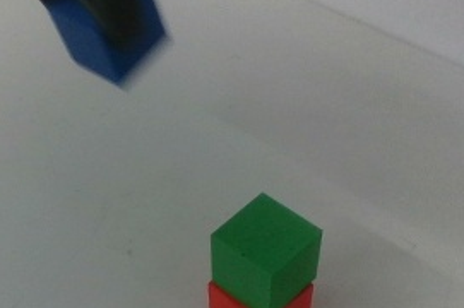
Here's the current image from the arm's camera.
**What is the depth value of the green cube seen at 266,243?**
Roughly 46.2 cm from the viewpoint.

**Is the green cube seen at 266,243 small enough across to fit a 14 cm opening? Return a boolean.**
true

